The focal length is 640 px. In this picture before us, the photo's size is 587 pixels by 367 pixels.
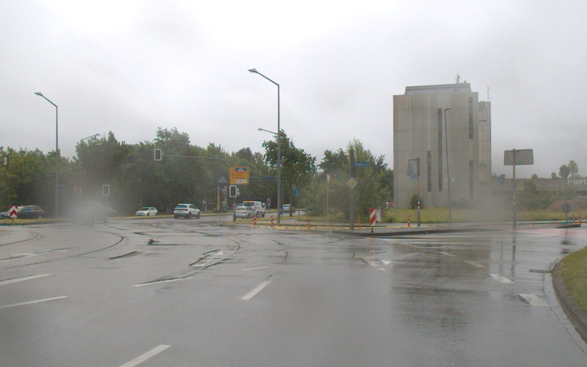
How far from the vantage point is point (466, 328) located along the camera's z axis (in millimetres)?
7224

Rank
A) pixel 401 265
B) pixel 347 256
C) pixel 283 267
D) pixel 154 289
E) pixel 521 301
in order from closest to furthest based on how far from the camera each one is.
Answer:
pixel 521 301 → pixel 154 289 → pixel 283 267 → pixel 401 265 → pixel 347 256

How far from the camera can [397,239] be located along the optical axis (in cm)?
2498

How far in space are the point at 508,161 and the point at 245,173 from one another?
2610cm

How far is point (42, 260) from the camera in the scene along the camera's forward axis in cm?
1447

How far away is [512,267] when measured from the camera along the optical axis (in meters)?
35.0

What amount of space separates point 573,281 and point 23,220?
48.3m

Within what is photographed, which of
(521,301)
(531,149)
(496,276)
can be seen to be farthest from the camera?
(531,149)

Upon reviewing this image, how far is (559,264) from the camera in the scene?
13.8 m

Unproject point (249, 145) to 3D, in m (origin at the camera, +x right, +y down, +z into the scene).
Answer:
(-3.78, -3.18, 55.85)

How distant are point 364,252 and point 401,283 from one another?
2.06 meters

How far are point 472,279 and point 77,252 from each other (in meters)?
10.3

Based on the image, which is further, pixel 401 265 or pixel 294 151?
pixel 294 151

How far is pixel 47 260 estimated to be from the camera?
1449 cm

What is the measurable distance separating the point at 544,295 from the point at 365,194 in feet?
133

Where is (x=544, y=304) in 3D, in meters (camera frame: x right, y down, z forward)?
(3.61, 1.67, 8.99)

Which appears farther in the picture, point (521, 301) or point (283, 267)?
point (283, 267)

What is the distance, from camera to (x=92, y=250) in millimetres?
17963

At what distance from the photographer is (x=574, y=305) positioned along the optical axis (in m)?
8.36

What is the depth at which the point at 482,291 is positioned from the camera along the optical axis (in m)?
10.3

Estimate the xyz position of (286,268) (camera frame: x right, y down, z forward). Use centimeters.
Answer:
(-14, 172, 1362)

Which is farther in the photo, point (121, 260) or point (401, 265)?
point (401, 265)

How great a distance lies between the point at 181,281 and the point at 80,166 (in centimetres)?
7336
